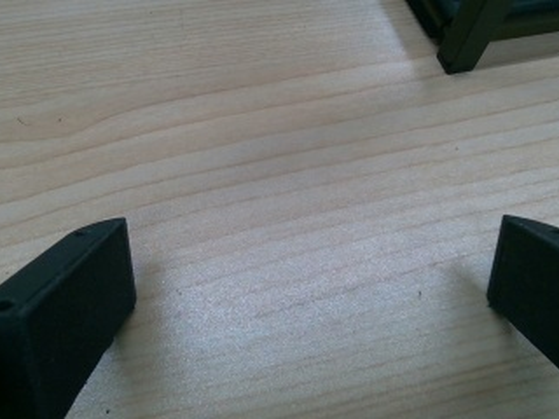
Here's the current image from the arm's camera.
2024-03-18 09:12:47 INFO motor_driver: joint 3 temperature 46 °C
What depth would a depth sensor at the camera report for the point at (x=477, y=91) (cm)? 10.6
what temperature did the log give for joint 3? 46 °C
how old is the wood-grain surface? can't tell from the photo
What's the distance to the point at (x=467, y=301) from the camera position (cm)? 8.0
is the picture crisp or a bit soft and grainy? a bit soft and grainy
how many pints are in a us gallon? 8 pints
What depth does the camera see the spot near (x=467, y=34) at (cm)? 9.8
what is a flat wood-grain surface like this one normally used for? it's normally used as a tabletop or work surface to put things on.
